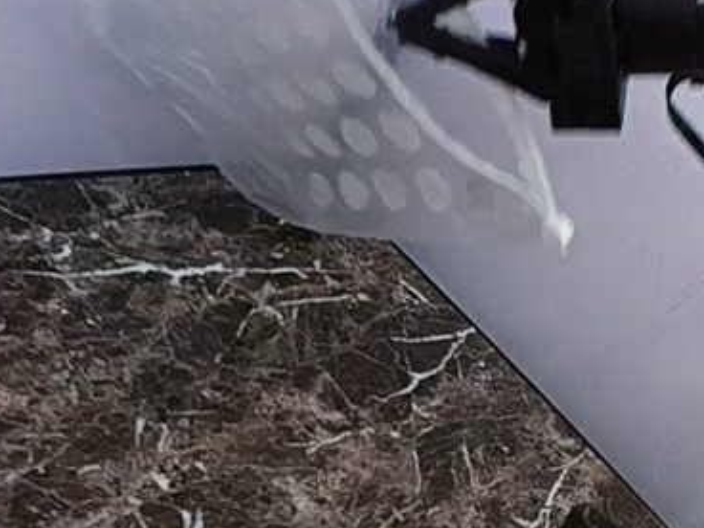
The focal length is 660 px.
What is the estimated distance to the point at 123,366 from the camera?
0.447 metres

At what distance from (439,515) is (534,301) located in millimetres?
319

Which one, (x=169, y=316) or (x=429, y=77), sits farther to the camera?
(x=429, y=77)

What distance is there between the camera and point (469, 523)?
18.56 inches

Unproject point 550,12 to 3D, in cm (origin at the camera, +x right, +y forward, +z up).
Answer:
(7.8, 23.3, 9.4)

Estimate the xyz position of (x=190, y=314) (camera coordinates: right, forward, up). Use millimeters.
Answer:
(-130, 519, -42)

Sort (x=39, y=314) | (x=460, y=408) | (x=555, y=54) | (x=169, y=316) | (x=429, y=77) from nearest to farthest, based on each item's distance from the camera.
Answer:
(x=555, y=54), (x=39, y=314), (x=169, y=316), (x=460, y=408), (x=429, y=77)

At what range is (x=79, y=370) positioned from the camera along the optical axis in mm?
426

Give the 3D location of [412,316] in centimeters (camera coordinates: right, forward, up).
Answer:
(6.0, 65.3, -5.2)

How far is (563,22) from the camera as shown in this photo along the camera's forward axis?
217mm

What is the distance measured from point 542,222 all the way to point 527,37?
0.088 metres

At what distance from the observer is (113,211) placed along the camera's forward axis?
0.578 meters

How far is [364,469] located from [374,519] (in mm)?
43

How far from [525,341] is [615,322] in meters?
0.114

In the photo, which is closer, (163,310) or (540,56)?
(540,56)

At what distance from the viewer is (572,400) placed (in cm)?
69.9

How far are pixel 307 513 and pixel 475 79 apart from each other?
0.512m

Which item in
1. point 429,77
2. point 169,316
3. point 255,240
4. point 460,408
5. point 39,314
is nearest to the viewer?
point 39,314

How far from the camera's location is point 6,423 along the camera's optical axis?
1.198 feet

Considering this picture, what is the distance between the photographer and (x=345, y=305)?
0.621 metres

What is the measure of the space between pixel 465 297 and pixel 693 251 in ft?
0.924

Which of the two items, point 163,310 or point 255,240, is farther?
point 255,240

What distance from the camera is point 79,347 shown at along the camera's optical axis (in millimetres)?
442
